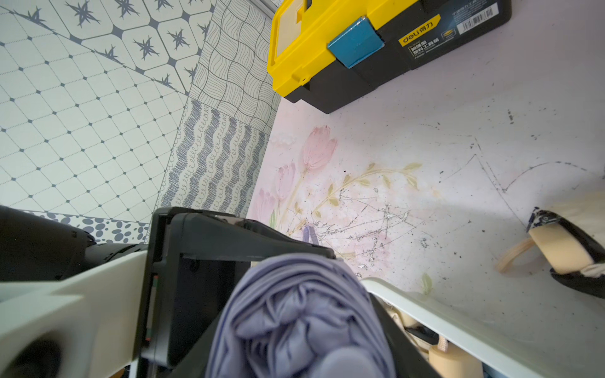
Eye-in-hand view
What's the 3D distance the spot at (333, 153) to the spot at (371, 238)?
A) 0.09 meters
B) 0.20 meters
B
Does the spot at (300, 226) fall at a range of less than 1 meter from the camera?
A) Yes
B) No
A
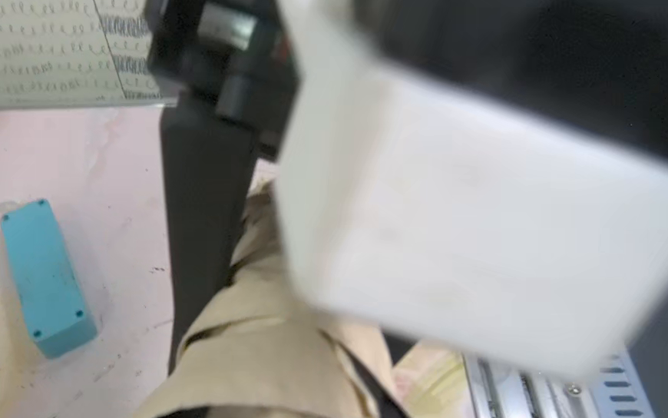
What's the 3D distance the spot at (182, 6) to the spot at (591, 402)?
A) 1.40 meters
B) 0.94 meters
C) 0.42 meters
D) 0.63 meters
C
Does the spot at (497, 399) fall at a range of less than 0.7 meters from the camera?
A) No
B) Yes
B
